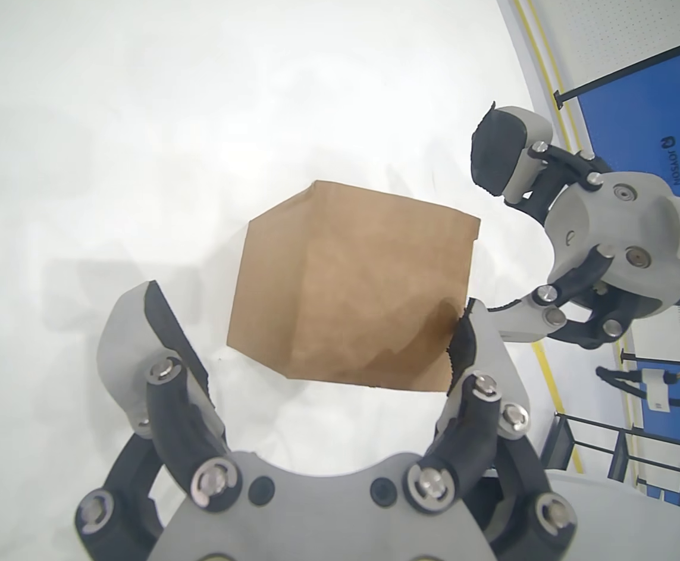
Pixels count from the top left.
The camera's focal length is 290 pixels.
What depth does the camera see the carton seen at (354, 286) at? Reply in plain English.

Along the camera's viewing axis, the carton seen at (354, 286) is 10.8 centimeters out.

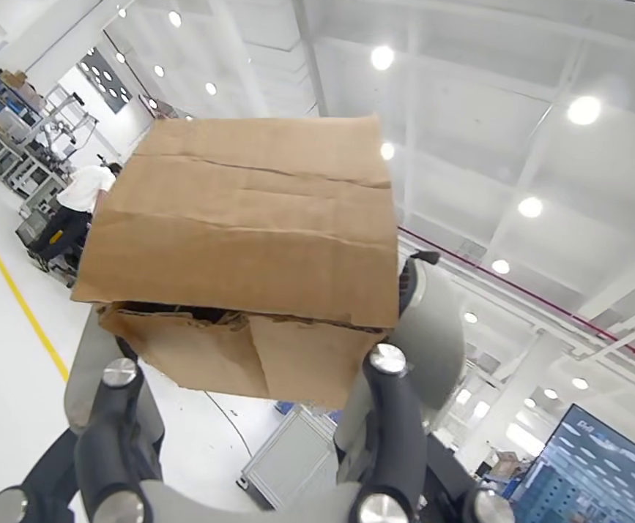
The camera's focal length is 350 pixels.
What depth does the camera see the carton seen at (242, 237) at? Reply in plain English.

Along the camera's viewing axis, the carton seen at (242, 237) is 8.3 centimeters out.

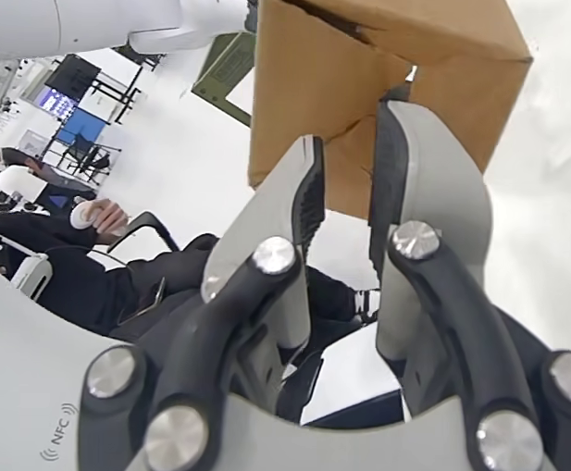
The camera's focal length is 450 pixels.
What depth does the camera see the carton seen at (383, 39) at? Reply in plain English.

Along the camera's viewing axis, the carton seen at (383, 39) is 11.9 centimeters out.

